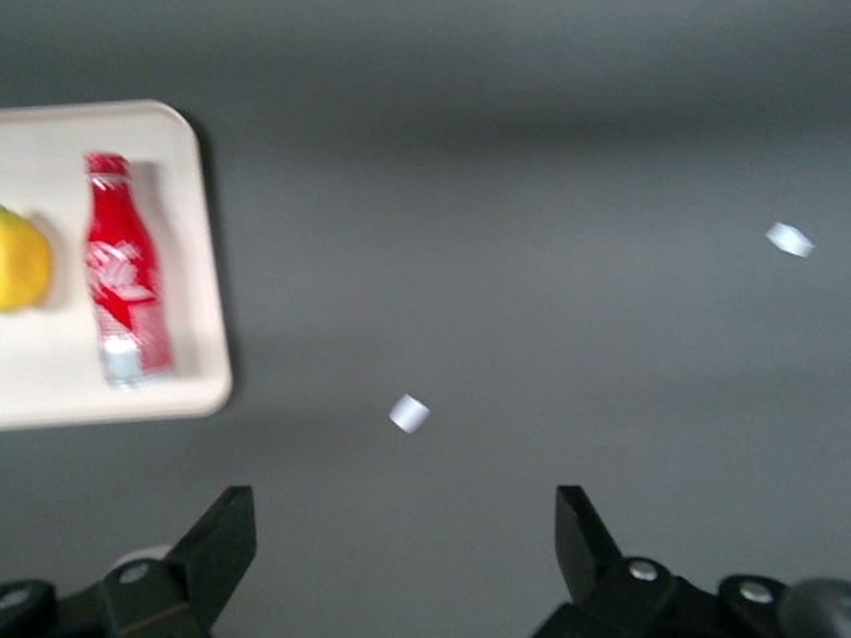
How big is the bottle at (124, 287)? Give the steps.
Physical size ≈ 18.4 cm
Opposite edges: (104, 154), (139, 384)
Size in the image = √((139 - 104)² + (384 - 154)²) = 233 px
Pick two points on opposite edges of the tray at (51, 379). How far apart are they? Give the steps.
Physical size ≈ 28.0 cm
Opposite edges: (95, 104), (117, 421)
Size in the image = √((117 - 95)² + (421 - 104)²) = 318 px
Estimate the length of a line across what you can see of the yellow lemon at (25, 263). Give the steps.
Physical size ≈ 7.2 cm
Opposite edges: (25, 219), (25, 306)
Size in the image = 306 - 219 = 87 px
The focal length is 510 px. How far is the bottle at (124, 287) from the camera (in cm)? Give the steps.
Depth = focal length × physical size / size in the image = 510 × 18.4 / 233 = 40.3 cm
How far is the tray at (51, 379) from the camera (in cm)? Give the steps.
Depth = focal length × physical size / size in the image = 510 × 28.0 / 318 = 44.9 cm
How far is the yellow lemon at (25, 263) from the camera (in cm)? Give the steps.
Depth = focal length × physical size / size in the image = 510 × 7.2 / 87 = 42.2 cm
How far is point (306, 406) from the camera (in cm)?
47.5
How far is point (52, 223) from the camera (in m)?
0.44
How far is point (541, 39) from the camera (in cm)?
42.8
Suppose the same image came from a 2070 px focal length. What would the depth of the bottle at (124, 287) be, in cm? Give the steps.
Depth = focal length × physical size / size in the image = 2070 × 18.4 / 233 = 163.5 cm
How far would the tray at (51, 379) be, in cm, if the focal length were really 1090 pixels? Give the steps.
Depth = focal length × physical size / size in the image = 1090 × 28.0 / 318 = 96.0 cm
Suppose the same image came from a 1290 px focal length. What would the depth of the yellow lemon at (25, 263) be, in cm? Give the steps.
Depth = focal length × physical size / size in the image = 1290 × 7.2 / 87 = 106.8 cm
